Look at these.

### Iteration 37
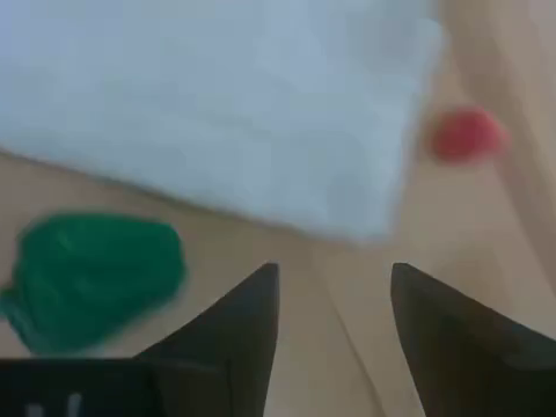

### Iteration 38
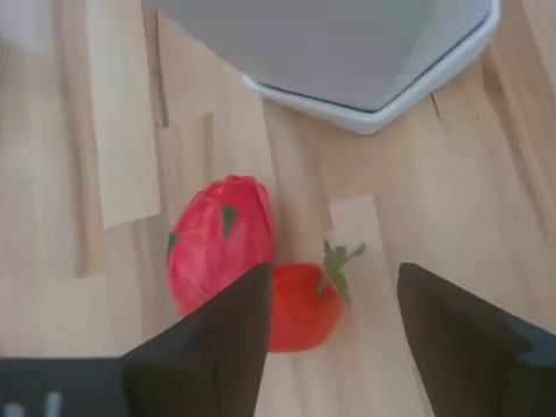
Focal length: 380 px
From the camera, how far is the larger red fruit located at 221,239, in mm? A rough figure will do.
159
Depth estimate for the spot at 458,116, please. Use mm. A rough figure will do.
173
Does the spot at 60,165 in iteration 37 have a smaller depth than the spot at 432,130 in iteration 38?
Yep.
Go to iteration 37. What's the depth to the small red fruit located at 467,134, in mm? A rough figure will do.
170
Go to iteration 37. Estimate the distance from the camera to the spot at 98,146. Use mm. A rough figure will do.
151
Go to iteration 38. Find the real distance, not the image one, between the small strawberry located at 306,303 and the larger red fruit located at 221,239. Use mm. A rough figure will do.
44
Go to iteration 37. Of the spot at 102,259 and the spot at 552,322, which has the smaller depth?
spot at 102,259
